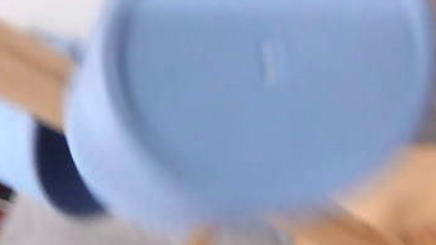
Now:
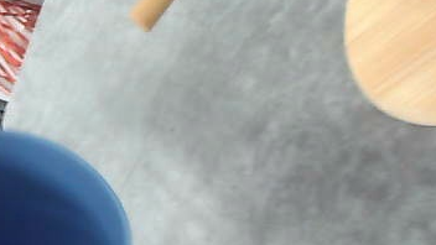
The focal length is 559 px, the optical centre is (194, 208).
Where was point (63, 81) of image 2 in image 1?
out of view
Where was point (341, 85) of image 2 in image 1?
out of view
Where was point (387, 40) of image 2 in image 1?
out of view
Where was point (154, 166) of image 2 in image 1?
out of view
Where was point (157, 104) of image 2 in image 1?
out of view
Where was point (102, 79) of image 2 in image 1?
out of view
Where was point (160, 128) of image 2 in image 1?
out of view
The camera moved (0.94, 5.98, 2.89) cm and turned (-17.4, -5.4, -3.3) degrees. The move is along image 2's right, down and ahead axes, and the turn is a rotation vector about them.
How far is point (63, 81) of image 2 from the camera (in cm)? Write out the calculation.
Same point in image 1: out of view, so can't triangulate
Depth ≈ 71.1 cm
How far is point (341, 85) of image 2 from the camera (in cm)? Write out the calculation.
Same point in image 1: out of view, so can't triangulate
Depth ≈ 33.9 cm
